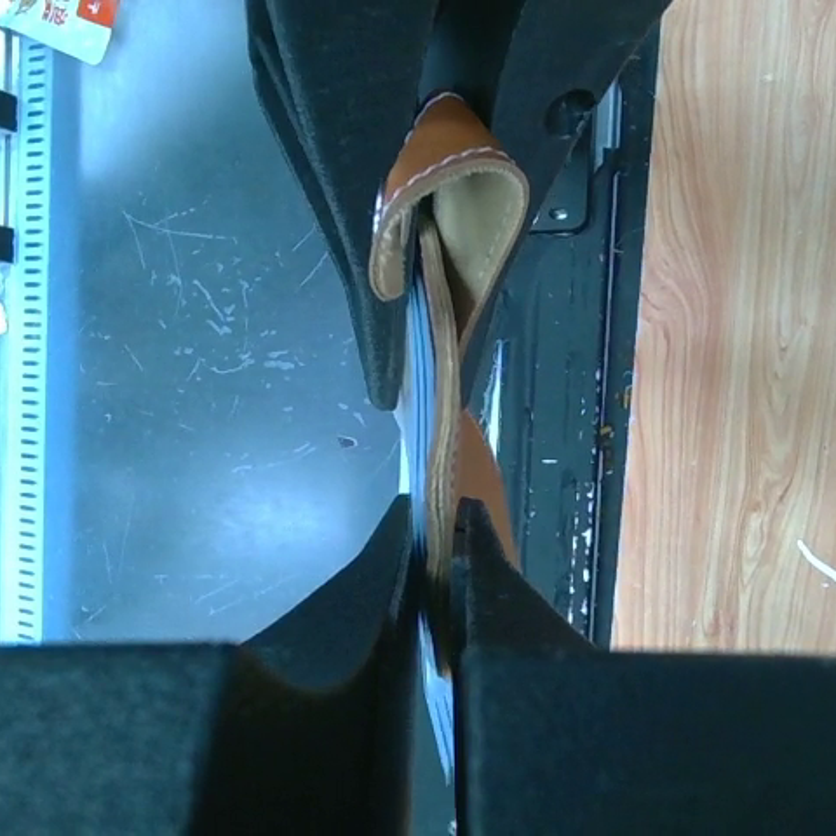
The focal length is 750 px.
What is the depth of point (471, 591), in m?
0.09
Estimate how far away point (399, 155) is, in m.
0.11
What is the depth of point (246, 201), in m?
0.54
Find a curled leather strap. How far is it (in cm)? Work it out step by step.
Pixel: (474, 227)
Edge pixels: (435, 587), (454, 95)
Size in the image = sqrt((454 - 435)^2 + (587 - 95)^2) = 492 px
Actual size ≈ 7.5 cm
Distance from the camera = focal length * actual size / size in the image = 750 * 7.5 / 492 = 11.4 cm
